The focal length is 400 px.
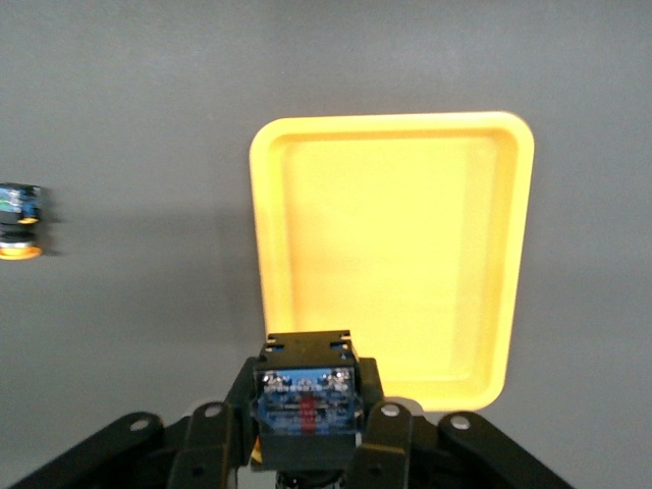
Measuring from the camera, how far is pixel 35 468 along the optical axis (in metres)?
0.553

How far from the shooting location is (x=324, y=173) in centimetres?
40.2

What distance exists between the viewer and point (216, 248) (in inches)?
17.22

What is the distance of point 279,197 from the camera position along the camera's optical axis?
1.329 feet

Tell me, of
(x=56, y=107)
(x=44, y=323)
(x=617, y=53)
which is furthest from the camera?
(x=44, y=323)

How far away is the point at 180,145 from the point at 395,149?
219 mm

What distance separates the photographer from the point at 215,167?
40.9 cm

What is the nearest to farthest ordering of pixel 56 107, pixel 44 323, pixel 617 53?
pixel 617 53
pixel 56 107
pixel 44 323

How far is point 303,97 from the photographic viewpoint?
38.2cm

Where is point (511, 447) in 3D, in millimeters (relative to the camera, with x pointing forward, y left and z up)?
(98, -46, -50)

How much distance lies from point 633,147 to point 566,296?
0.167m

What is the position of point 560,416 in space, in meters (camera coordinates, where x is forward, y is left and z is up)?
(0.492, -0.292, -0.214)

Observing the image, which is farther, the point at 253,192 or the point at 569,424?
the point at 569,424

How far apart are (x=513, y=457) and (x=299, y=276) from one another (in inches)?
13.97

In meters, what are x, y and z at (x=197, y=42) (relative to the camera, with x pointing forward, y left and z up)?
(0.370, 0.125, 0.193)

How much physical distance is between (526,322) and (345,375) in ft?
1.280

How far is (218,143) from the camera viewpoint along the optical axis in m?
0.400

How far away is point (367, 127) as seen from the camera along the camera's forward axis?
36.0cm

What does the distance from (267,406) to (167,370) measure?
0.416 m

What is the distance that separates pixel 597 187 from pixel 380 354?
0.961 feet

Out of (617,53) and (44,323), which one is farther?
(44,323)

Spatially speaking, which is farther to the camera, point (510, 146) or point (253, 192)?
point (253, 192)

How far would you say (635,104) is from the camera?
0.373m
